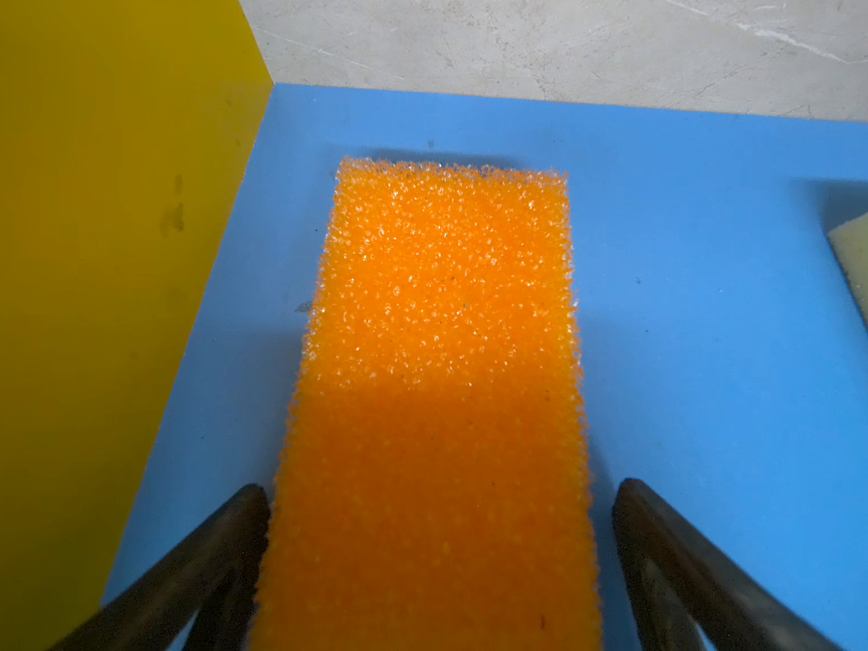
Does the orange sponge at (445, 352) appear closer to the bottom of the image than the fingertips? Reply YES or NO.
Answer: NO
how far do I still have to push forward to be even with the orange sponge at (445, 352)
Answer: 1.6 centimeters
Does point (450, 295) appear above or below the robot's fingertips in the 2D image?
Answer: above
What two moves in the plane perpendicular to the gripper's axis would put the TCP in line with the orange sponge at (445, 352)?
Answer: right by 0.1 centimeters, up by 3.4 centimeters
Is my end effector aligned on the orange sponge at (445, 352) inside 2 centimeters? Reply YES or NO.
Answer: NO
